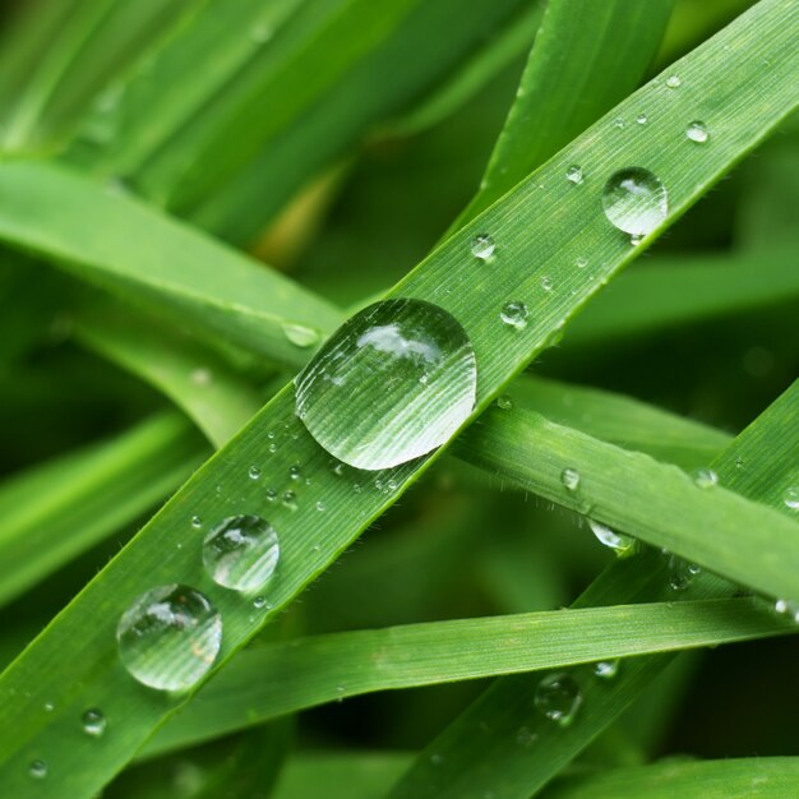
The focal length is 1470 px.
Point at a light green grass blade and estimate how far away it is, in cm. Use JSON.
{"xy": [451, 655], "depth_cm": 4.6}
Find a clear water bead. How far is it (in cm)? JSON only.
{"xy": [388, 384], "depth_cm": 4.7}
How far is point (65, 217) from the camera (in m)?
0.060
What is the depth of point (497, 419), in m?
0.046
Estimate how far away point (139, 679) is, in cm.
4.8
